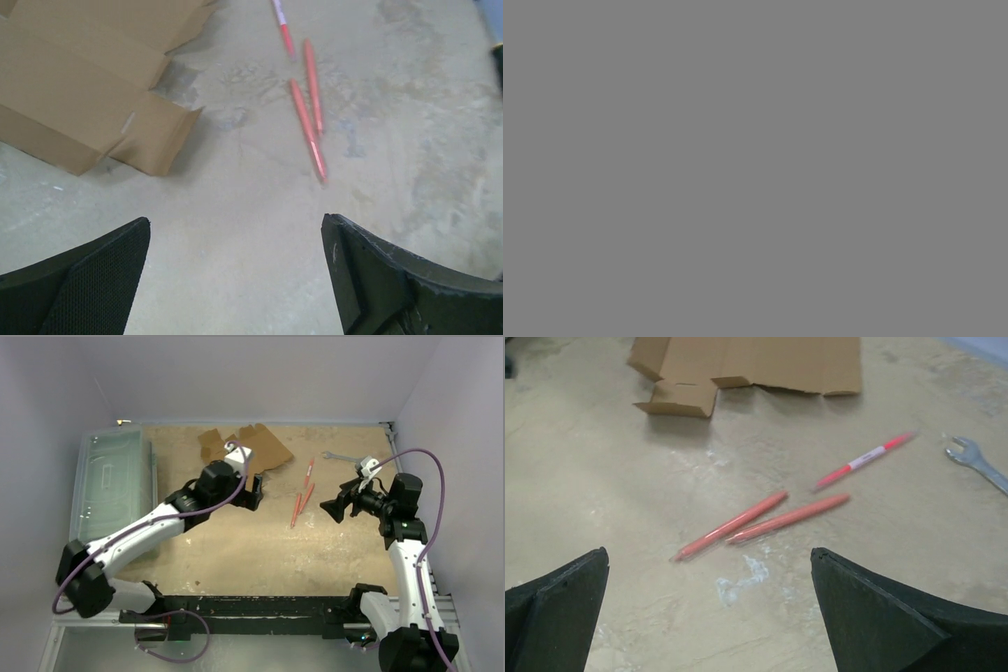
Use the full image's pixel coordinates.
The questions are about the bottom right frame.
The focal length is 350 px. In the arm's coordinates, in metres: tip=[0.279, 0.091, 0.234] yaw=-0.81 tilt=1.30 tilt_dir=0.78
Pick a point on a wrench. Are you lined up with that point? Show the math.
Wrench: pixel (994, 479)
Going straight down, the gripper lands at: (731, 614)
Offset right in the image ≈ 0.294 m
Offset up in the image ≈ 0.135 m
Image right, in the arm's axes = (cos(yaw), sin(yaw)) = (cos(-0.81), sin(-0.81)) = (0.689, -0.724)
Image up, in the arm's axes = (-sin(yaw), cos(yaw)) = (0.724, 0.689)
Move = offset right × image right + offset up × image up = 0.294 × (0.689, -0.724) + 0.135 × (0.724, 0.689) = (0.300, -0.120) m
New position = tip + move = (0.279, 0.091) + (0.300, -0.120) = (0.579, -0.029) m
Length of the move = √(0.300² + (-0.120)²) = 0.323 m
Lined up (within 0.02 m)? 0.323 ≥ 0.02, so no
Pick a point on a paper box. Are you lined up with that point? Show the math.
Paper box: pixel (761, 342)
Going straight down, the gripper lands at: (731, 614)
Offset right in the image ≈ 0.054 m
Offset up in the image ≈ 0.378 m
Image right, in the arm's axes = (cos(yaw), sin(yaw)) = (cos(-0.81), sin(-0.81)) = (0.689, -0.724)
Image up, in the arm's axes = (-sin(yaw), cos(yaw)) = (0.724, 0.689)
Move = offset right × image right + offset up × image up = 0.054 × (0.689, -0.724) + 0.378 × (0.724, 0.689) = (0.311, 0.221) m
New position = tip + move = (0.279, 0.091) + (0.311, 0.221) = (0.590, 0.312) m
Length of the move = √(0.311² + 0.221²) = 0.382 m
Lined up (within 0.02 m)? 0.382 ≥ 0.02, so no
